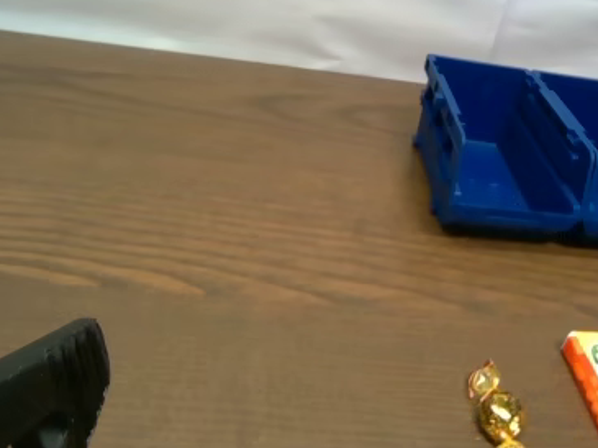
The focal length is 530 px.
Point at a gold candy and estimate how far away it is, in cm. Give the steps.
Location: (500, 411)
Edge pixels: (479, 421), (519, 401)
Apparent span = sqrt((519 - 479)**2 + (421 - 401)**2) = 45 px
Physical span ~ 2.3 cm
Depth = focal length * physical span / apparent span = 530 * 2.3 / 45 = 27.1 cm
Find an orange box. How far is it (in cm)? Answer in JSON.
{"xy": [590, 348], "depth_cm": 30.9}
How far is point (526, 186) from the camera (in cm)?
44.1
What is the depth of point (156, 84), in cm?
52.7
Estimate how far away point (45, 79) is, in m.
0.502
